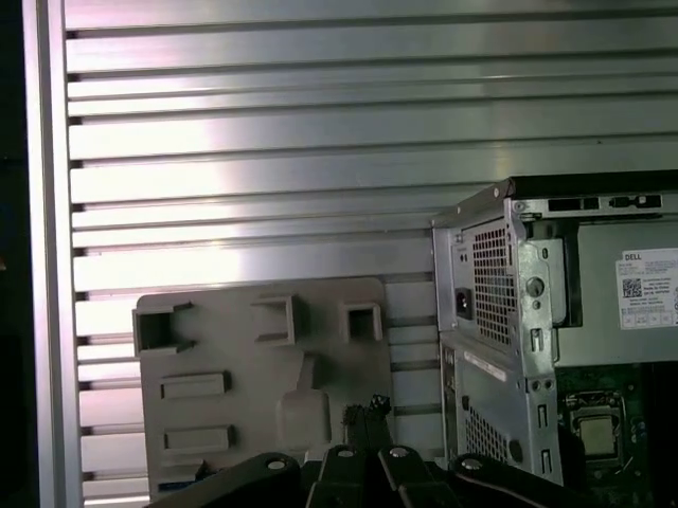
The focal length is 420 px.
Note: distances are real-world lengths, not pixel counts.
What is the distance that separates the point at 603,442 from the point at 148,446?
394 millimetres

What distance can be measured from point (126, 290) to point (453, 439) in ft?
1.01

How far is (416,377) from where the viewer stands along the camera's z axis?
1.237ft

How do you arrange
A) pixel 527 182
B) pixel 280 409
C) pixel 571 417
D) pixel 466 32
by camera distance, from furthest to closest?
pixel 466 32 → pixel 571 417 → pixel 280 409 → pixel 527 182

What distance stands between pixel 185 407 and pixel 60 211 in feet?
0.69

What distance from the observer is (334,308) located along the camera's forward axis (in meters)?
0.37

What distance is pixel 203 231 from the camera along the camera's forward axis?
376mm

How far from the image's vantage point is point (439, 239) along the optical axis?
0.37 metres

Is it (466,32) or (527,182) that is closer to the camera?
(527,182)

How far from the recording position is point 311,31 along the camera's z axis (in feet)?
1.26

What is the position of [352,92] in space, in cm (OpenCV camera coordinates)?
(1.3, -15.3, 38.2)

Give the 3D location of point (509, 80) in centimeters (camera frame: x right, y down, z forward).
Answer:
(15.9, -16.6, 38.6)

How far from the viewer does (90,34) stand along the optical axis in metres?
0.39

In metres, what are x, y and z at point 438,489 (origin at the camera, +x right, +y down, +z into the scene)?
(0.022, 0.050, 0.091)

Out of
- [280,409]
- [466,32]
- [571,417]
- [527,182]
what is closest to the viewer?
[527,182]

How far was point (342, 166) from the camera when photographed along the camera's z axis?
14.95 inches

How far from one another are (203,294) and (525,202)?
0.27 metres

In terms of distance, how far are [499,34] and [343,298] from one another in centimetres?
28.4

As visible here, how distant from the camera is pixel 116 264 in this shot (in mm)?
373

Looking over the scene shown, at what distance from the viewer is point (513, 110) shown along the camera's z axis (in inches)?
15.16

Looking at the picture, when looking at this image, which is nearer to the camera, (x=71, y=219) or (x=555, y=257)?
(x=555, y=257)

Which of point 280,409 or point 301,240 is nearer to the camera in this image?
point 280,409

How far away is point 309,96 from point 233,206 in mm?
122
